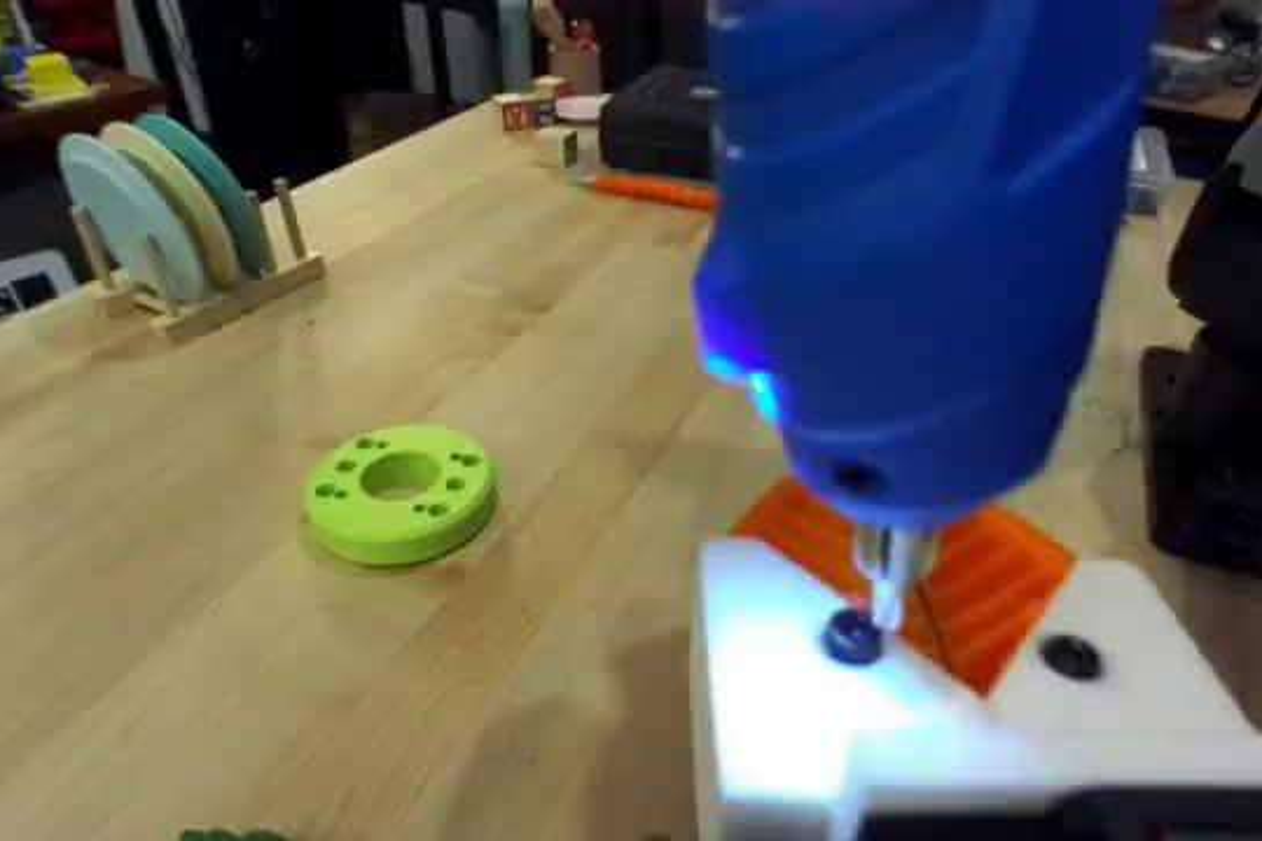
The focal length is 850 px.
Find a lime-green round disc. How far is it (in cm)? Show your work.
Pixel: (403, 482)
Opposite edges: (307, 495), (494, 495)
Apparent size = 494 - 307 = 187 px
Physical size ≈ 8.7 cm
Depth = focal length · physical size / apparent size = 850 · 8.7 / 187 = 39.5 cm
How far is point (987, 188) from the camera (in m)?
0.097
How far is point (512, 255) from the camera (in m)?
0.665
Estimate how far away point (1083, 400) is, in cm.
52.1
